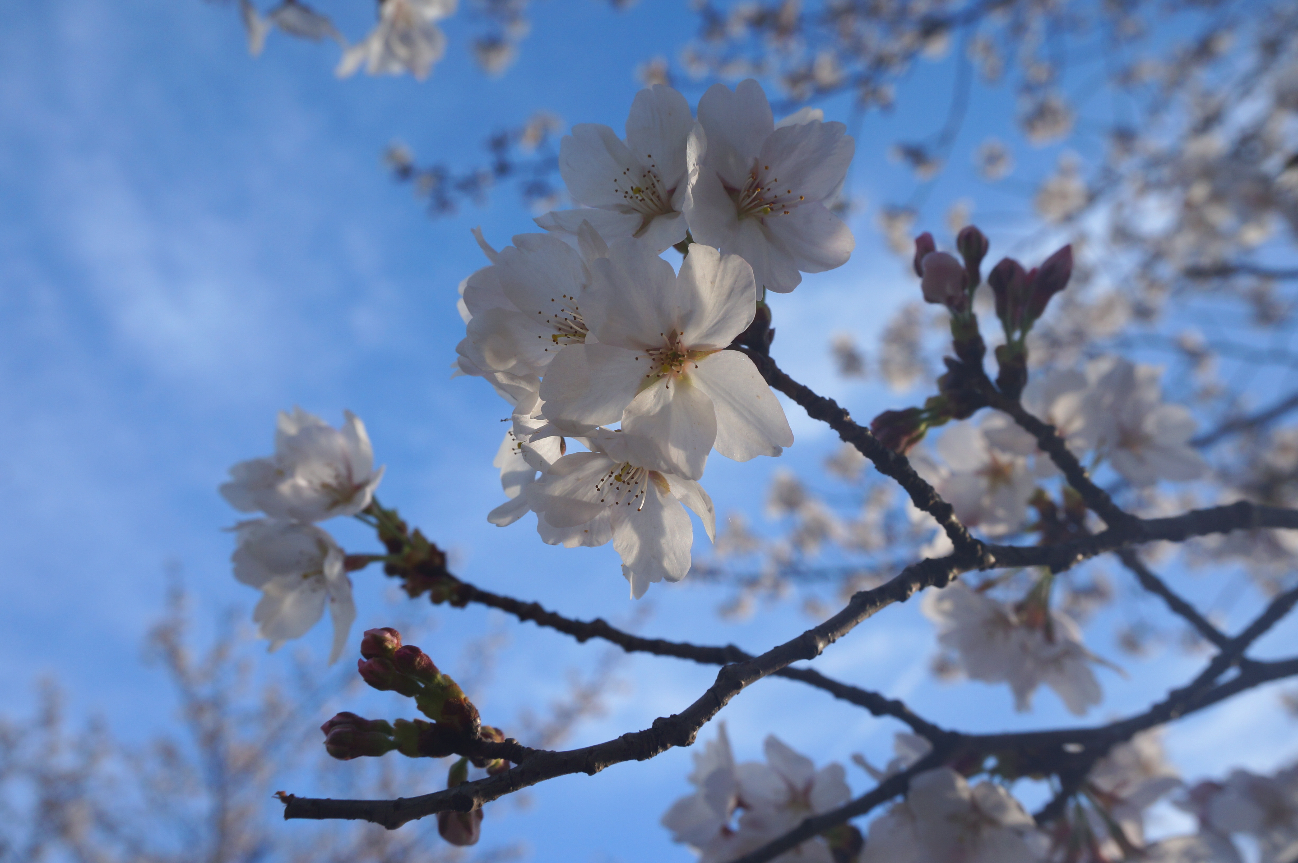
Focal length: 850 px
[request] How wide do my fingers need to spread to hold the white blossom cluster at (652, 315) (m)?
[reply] Looks like 0.054 metres.
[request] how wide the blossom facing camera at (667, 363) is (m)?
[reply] Looks like 0.035 metres.
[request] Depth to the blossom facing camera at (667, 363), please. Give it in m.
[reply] It's roughly 0.128 metres from the lens.
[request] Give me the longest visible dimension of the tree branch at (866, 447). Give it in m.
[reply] I'd put the tree branch at (866, 447) at 0.050 metres.
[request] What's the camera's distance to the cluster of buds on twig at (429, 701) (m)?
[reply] The cluster of buds on twig at (429, 701) sits about 0.118 metres away.
